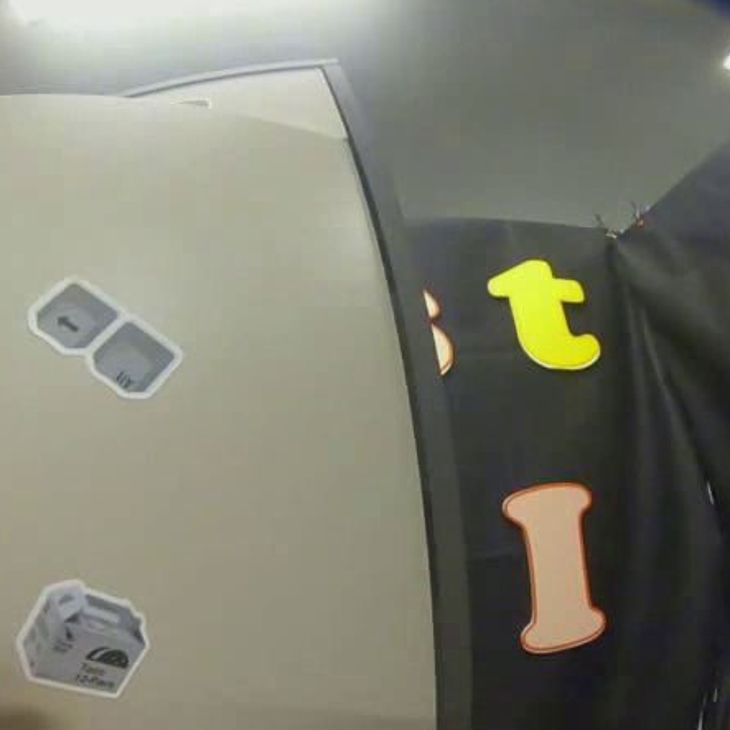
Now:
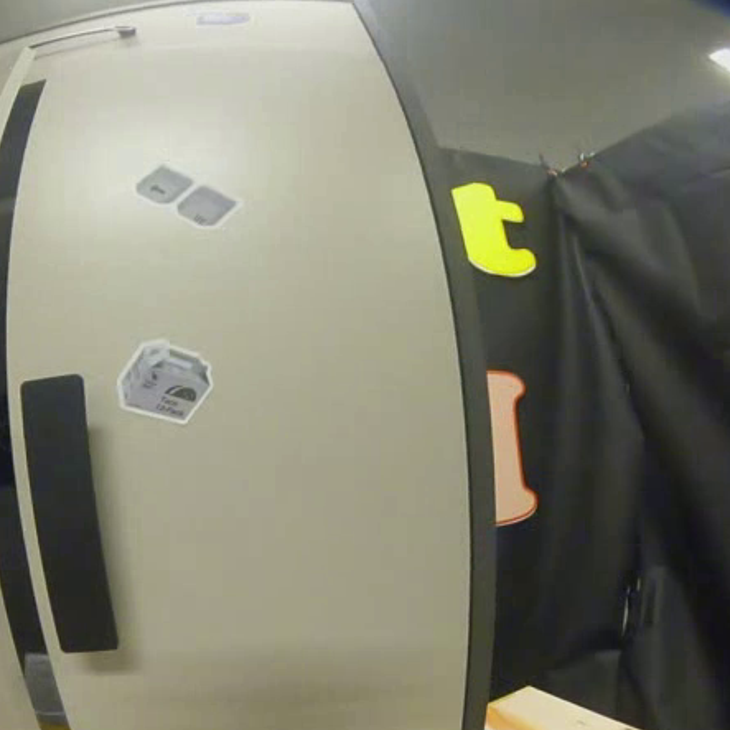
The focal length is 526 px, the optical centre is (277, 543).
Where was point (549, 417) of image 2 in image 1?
[621, 528]
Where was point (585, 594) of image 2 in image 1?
[658, 710]
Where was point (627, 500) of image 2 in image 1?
[704, 607]
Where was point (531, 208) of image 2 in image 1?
[591, 283]
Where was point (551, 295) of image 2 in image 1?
[620, 386]
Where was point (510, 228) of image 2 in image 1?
[570, 310]
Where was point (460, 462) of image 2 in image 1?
[429, 694]
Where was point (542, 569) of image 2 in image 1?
[613, 688]
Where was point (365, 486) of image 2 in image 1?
[309, 728]
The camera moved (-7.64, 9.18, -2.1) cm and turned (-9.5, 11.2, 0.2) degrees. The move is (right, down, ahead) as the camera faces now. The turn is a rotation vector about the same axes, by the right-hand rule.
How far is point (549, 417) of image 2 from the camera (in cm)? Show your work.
Match in image 1: (621, 528)
Lens distortion: too large to triangulate
Depth by eye ≈ 85.1 cm
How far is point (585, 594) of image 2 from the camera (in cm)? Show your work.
Match in image 1: (658, 710)
Lens distortion: too large to triangulate
Depth by eye ≈ 89.7 cm
